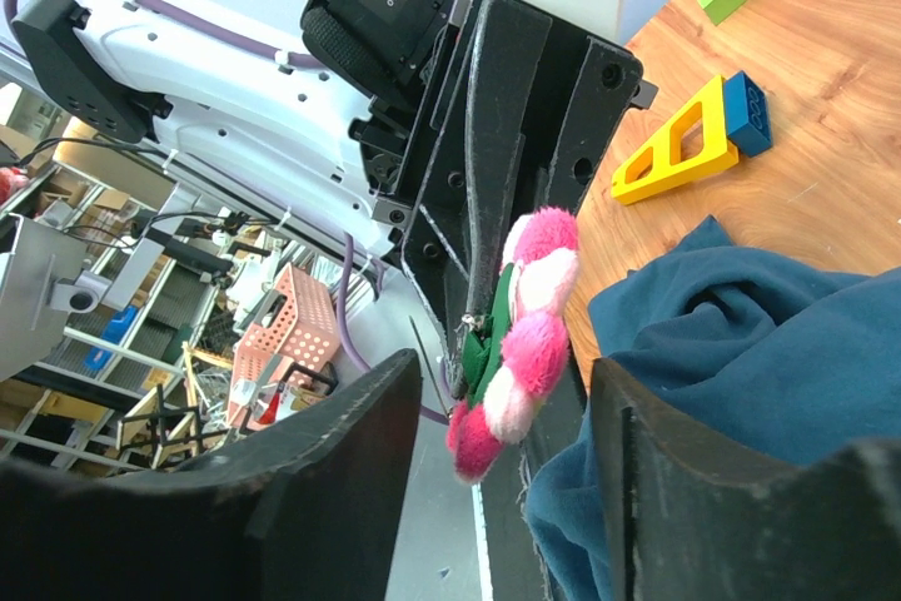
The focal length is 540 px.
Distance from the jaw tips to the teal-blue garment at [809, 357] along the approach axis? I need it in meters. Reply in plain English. The teal-blue garment: 0.022 meters.
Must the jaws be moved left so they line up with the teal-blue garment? nope
